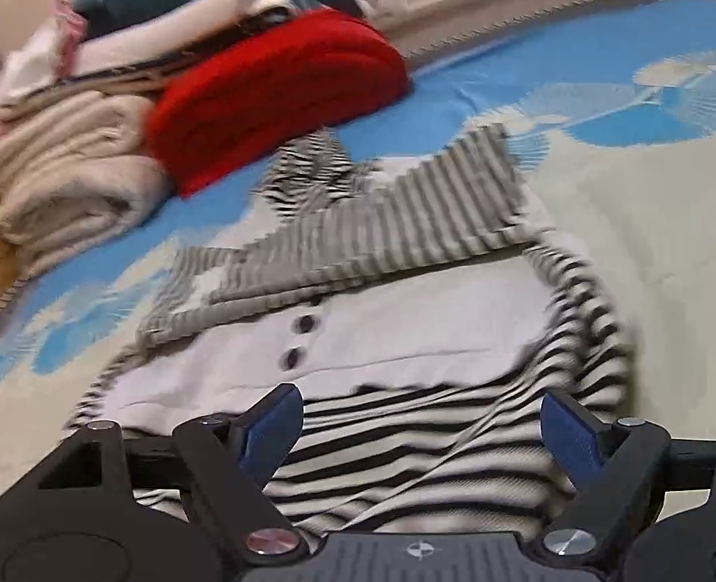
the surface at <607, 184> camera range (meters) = 0.423
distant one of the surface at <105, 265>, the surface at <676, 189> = surface at <105, 265>
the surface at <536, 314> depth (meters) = 0.329
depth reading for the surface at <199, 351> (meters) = 0.473
